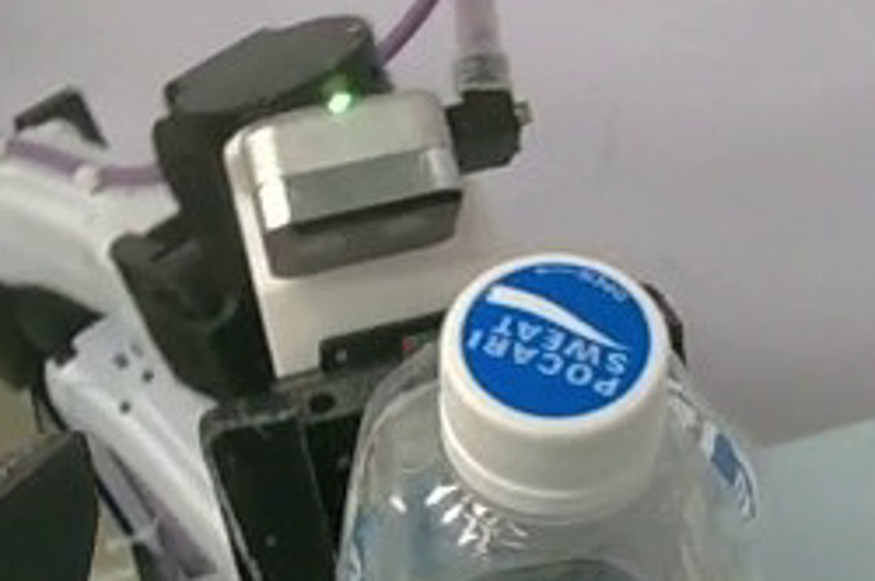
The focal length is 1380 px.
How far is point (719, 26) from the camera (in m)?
0.820
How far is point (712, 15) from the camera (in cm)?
81.7
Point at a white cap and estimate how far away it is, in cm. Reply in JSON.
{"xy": [551, 344], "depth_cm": 18.1}
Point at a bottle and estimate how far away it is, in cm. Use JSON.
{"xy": [544, 554], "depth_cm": 19.2}
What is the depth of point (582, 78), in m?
0.837
